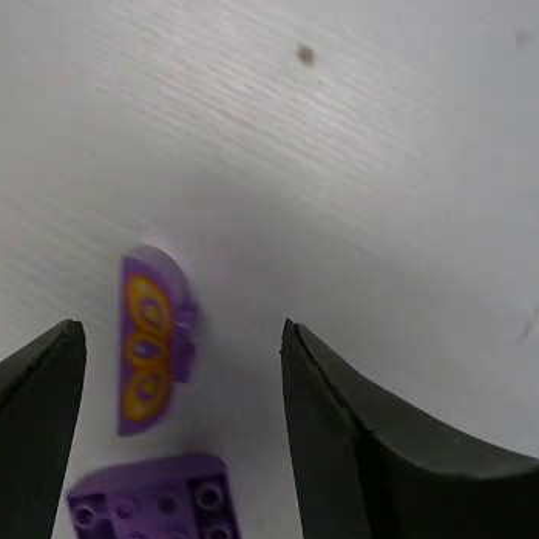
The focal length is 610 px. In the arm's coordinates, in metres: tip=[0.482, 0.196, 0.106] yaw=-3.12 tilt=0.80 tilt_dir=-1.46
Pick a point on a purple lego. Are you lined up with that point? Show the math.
Purple lego: at (150, 507)
Spot straight below the gripper: (211, 292)
Error right in the image ≈ -0.022 m
Error up in the image ≈ -0.081 m
Image right, in the arm's axes = (cos(yaw), sin(yaw)) = (cos(-3.12), sin(-3.12)) = (-1.000, -0.022)
Image up, in the arm's axes = (-sin(yaw), cos(yaw)) = (0.022, -1.000)
Move = error right * image right + error up * image up = -0.022 * (-1.000, -0.022) + (-0.081) * (0.022, -1.000) = (0.020, 0.081) m
Target = tip + move = (0.482, 0.196) + (0.020, 0.081) = (0.502, 0.277) m
Length of the move = sqrt(0.020^2 + 0.081^2) = 0.083 m
Lined up (within 0.02 m)? 0.083 >= 0.02, so no
